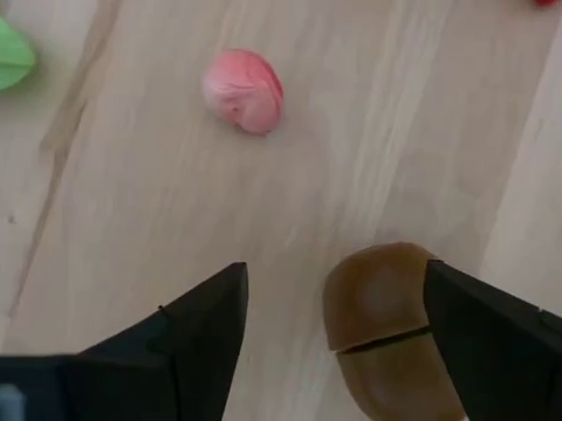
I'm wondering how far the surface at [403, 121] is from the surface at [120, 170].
I get 0.126 meters.
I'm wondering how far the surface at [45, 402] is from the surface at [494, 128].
I get 0.177 meters.
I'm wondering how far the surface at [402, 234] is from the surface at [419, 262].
I get 0.031 meters.
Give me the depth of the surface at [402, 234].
Roughly 0.161 meters from the viewpoint.
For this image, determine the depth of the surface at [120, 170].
Depth: 0.169 meters.
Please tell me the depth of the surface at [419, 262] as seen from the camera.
Close to 0.131 meters.
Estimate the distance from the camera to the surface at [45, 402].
0.037 meters from the camera.
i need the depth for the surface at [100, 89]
Estimated at 0.170 meters.
